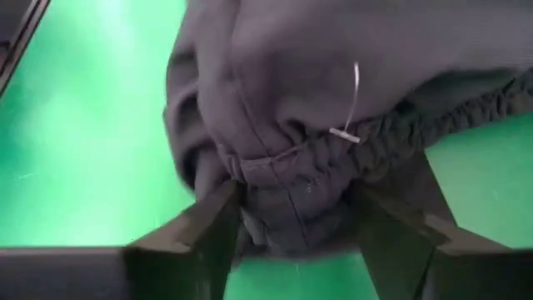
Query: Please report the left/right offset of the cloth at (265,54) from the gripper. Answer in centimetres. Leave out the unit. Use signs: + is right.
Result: -1.1
